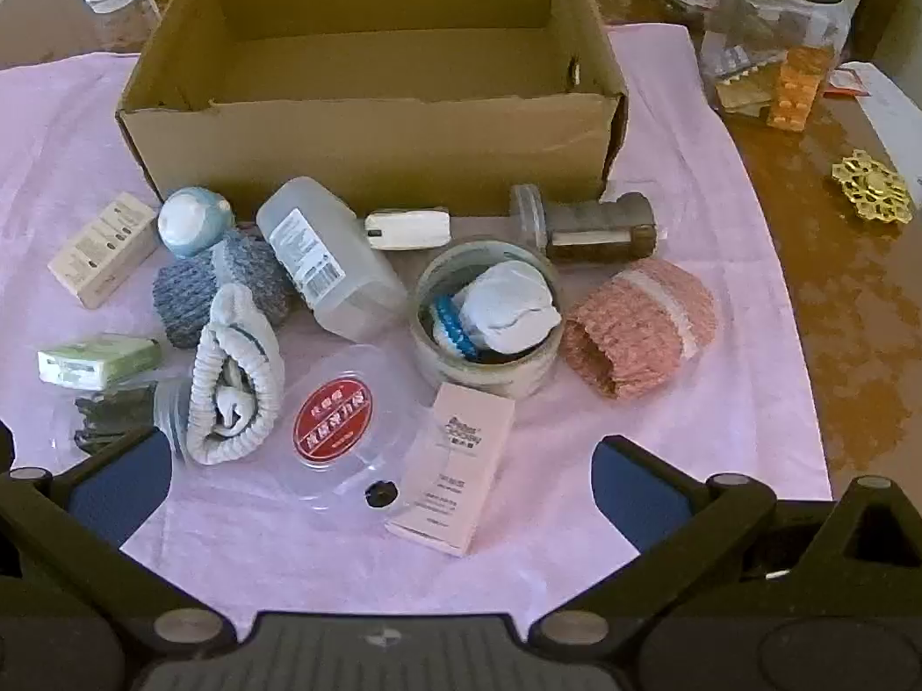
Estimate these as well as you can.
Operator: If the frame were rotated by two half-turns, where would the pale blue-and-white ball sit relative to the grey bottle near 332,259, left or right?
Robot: left
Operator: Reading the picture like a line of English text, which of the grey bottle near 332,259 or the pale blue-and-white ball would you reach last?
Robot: the grey bottle
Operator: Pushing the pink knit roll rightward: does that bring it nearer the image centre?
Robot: no
